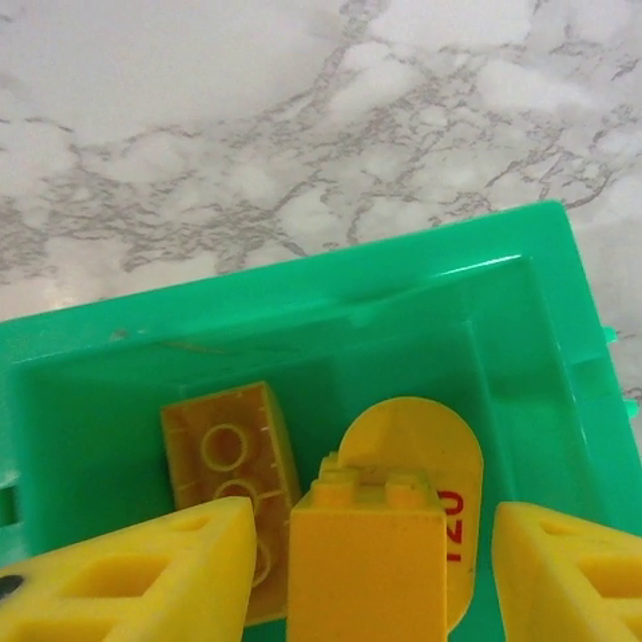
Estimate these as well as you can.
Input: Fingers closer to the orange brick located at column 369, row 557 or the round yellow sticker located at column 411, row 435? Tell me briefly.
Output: It would be the orange brick.
